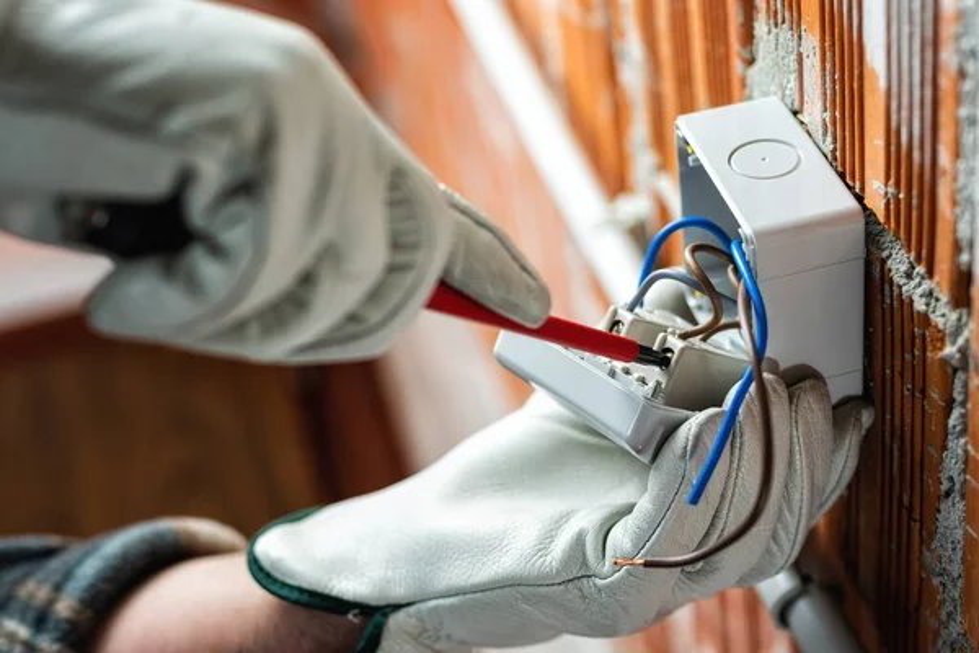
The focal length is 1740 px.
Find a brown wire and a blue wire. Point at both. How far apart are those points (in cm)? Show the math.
Brown wire: pixel (767, 456), depth: about 56.8 cm
Blue wire: pixel (743, 384), depth: about 57.3 cm
Difference across the image: about 2.4 cm
Depth difference = 57.3 - 56.8 = 0.5 cm
Straight-line distance = sqrt(difference across the image^2 + depth difference^2) = sqrt(2.4^2 + 0.5^2) = 2.5 cm
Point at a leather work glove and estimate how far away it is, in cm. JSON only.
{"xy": [563, 528], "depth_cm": 62.6}
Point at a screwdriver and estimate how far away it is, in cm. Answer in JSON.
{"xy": [449, 301], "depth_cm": 55.2}
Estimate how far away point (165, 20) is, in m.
0.494
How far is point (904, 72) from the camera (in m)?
0.530
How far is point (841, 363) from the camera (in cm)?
61.6
